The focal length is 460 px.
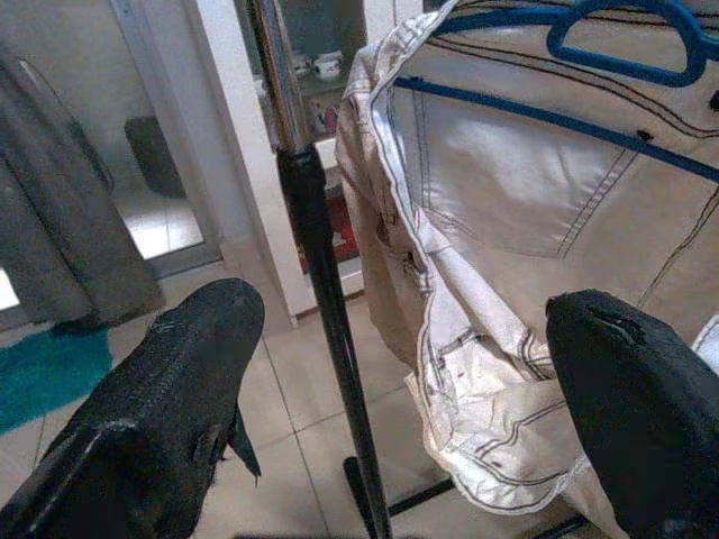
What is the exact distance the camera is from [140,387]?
62mm

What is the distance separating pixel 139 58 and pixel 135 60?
1.6 centimetres

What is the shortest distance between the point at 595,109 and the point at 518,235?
4.65 inches

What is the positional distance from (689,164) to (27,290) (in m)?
1.286

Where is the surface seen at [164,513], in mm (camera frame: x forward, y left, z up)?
(69, 30, -37)

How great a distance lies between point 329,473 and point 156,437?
0.923 meters

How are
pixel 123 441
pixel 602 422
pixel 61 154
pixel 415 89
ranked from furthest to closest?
pixel 61 154 > pixel 415 89 > pixel 602 422 > pixel 123 441

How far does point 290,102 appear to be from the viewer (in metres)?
0.289

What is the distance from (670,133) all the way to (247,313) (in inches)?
10.92

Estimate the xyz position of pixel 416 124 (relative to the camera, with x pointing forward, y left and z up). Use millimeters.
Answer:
(360, -40, 111)

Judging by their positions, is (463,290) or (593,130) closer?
(593,130)

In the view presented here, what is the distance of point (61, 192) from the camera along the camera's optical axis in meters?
1.016

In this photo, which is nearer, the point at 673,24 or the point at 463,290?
the point at 673,24

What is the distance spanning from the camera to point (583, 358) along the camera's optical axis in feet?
0.284

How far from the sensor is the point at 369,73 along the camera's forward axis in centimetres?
29.2

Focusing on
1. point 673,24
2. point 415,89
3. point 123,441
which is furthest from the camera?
point 415,89

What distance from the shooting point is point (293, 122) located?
0.296 m

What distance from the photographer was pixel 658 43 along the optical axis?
0.242 metres

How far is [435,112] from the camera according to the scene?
13.77 inches

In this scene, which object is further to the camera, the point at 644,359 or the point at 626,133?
the point at 626,133

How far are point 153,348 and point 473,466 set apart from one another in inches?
12.82

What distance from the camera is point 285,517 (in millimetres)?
847

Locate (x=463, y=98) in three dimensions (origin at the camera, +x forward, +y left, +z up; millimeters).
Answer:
(327, -69, 119)
